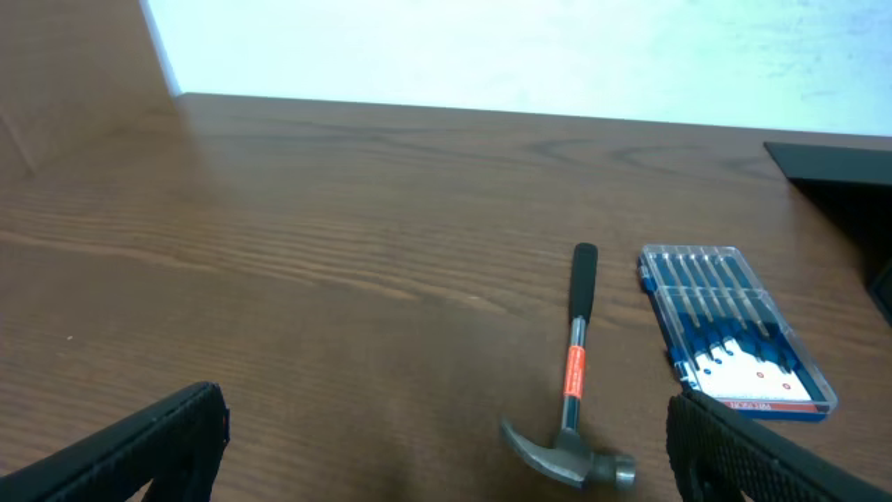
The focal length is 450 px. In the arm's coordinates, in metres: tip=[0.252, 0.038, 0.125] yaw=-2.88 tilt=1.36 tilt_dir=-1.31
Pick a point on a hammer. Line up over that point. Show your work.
Hammer: pixel (567, 462)
Where the gripper would land: below the picture
Offset right in the picture ~ 0.055 m
Offset up in the picture ~ 0.051 m
Picture right, in the arm's axes = (cos(yaw), sin(yaw)) = (cos(-2.88), sin(-2.88)) = (-0.966, -0.259)
Picture up, in the arm's axes = (-sin(yaw), cos(yaw)) = (0.259, -0.966)
Move = offset right * picture right + offset up * picture up = 0.055 * (-0.966, -0.259) + 0.051 * (0.259, -0.966) = (-0.040, -0.064) m
New position = tip + move = (0.252, 0.038) + (-0.040, -0.064) = (0.212, -0.026) m
Length of the move = sqrt((-0.040)**2 + (-0.064)**2) = 0.075 m
Lined up before moving (within 0.02 m)? 0.075 >= 0.02, so no
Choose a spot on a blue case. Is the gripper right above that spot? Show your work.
Blue case: pixel (742, 360)
Where the gripper would land: below the picture
Offset right in the picture ~ 0.170 m
Offset up in the picture ~ 0.114 m
Picture right, in the arm's axes = (cos(yaw), sin(yaw)) = (cos(-2.88), sin(-2.88)) = (-0.966, -0.259)
Picture up, in the arm's axes = (-sin(yaw), cos(yaw)) = (0.259, -0.966)
Move = offset right * picture right + offset up * picture up = 0.170 * (-0.966, -0.259) + 0.114 * (0.259, -0.966) = (-0.135, -0.154) m
New position = tip + move = (0.252, 0.038) + (-0.135, -0.154) = (0.117, -0.116) m
Length of the move = sqrt((-0.135)**2 + (-0.154)**2) = 0.205 m
Lined up (within 0.02 m)? 0.205 >= 0.02, so no
